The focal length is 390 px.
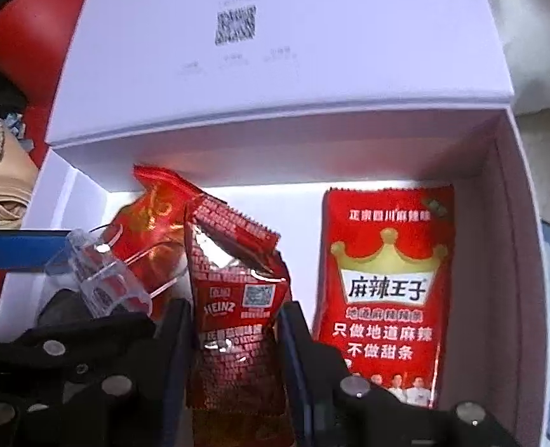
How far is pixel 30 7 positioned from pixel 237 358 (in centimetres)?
57.0

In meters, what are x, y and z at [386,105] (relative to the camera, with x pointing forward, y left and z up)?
(0.143, -0.044, 0.045)

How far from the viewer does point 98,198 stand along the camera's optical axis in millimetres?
235

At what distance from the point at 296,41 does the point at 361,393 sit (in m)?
0.14

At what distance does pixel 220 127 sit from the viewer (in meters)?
0.17

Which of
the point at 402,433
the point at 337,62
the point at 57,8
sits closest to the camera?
the point at 402,433

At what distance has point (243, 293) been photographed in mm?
115

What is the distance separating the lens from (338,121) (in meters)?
0.16

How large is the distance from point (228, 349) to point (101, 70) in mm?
166

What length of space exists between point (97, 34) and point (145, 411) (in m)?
0.22

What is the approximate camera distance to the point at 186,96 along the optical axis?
16.8cm

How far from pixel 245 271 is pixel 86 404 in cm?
6.1

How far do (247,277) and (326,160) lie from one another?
0.09m

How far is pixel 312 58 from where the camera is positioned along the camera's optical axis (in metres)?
0.15

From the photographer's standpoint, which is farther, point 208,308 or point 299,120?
point 299,120

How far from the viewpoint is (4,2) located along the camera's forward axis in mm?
392

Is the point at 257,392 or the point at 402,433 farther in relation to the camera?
the point at 257,392

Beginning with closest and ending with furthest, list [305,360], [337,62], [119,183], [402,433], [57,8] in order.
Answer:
[402,433], [305,360], [337,62], [119,183], [57,8]

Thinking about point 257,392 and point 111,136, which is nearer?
point 257,392

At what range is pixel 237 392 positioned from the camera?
0.12m

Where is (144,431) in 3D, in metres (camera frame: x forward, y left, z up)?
(0.069, 0.026, -0.043)

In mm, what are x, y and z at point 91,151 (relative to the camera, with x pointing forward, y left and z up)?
(195, 100, 39)

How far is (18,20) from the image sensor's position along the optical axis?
415 mm
